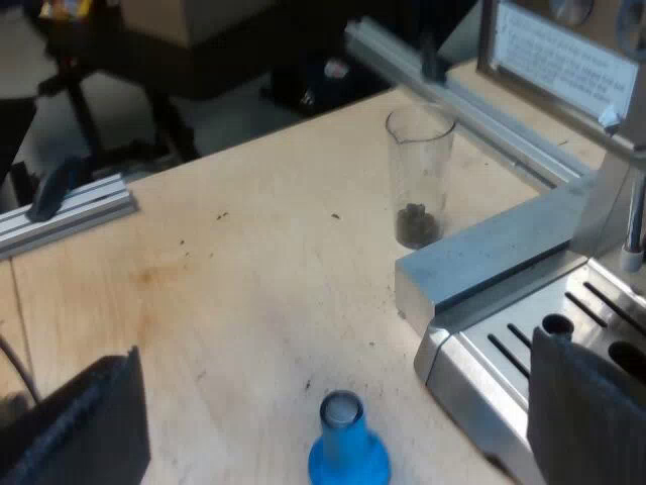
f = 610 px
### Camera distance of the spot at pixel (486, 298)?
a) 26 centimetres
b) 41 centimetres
b

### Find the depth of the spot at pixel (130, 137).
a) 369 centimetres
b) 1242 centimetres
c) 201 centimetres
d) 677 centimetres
c

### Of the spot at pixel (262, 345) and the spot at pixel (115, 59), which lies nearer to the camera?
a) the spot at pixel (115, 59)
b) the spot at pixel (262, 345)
b

